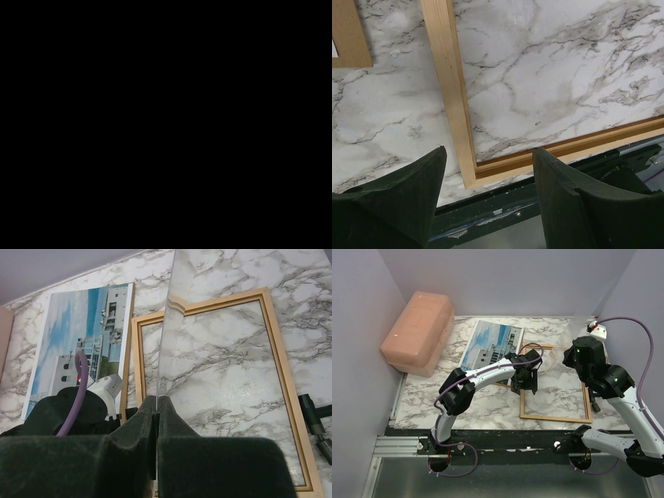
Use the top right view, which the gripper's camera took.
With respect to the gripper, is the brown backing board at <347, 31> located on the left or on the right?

It's left for the brown backing board at <347, 31>.

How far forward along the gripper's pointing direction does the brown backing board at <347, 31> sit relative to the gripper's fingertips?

Roughly 43mm ahead of the tips.

